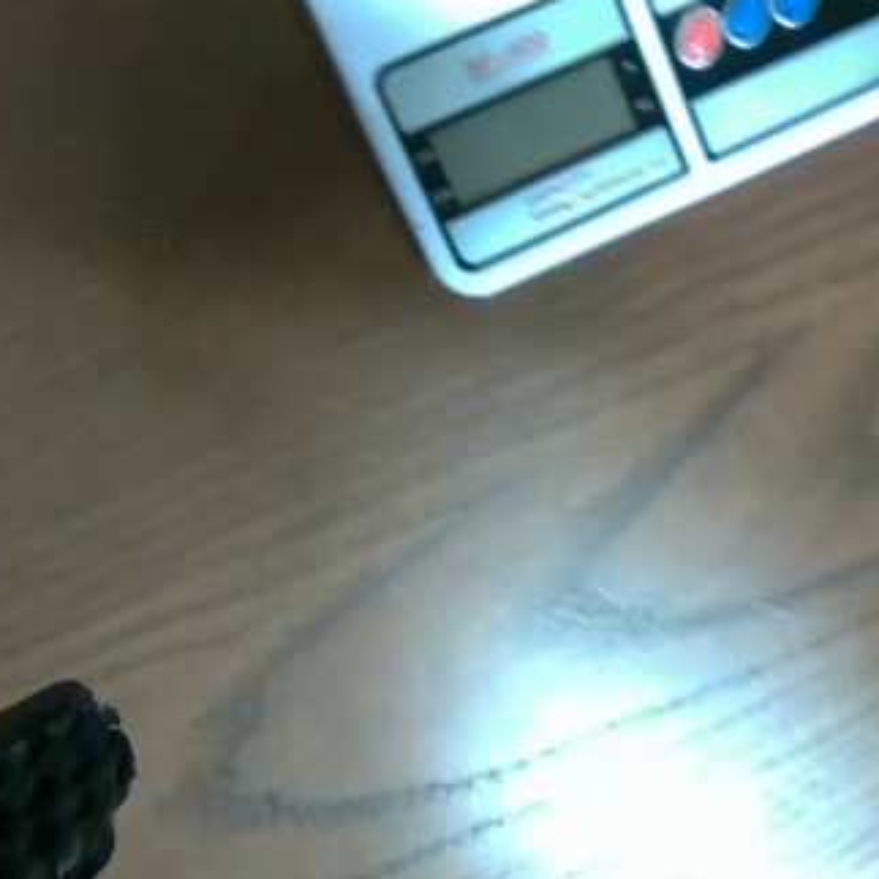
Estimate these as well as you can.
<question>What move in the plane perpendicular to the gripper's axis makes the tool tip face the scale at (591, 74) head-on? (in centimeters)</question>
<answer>Right: 1.4 cm / up: 5.3 cm</answer>
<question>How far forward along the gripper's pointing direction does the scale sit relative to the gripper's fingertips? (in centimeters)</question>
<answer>About 17.5 cm</answer>
